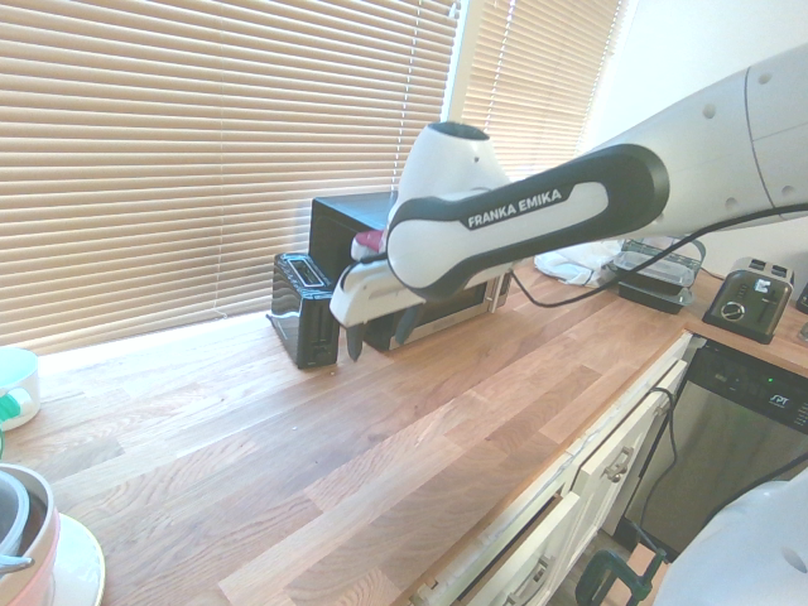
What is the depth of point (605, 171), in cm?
35.6
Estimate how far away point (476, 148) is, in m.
0.519
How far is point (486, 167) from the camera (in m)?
0.520
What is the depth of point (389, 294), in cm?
64.1
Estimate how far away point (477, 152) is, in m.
0.519
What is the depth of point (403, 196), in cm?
56.7
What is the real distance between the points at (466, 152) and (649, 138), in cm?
20.1
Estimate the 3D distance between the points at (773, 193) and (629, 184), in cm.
8.9
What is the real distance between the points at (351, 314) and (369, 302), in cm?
2.7
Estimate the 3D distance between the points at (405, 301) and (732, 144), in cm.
41.8
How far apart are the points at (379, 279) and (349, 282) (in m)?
0.037
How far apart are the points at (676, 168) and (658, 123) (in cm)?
3.8
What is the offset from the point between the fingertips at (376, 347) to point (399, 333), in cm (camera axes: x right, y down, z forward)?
3.4, -2.0, 1.6
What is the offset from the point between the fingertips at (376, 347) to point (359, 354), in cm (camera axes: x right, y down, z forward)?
-2.2, 0.5, -4.4
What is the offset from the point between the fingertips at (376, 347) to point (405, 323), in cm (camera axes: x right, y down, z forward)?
4.3, -3.6, -0.1
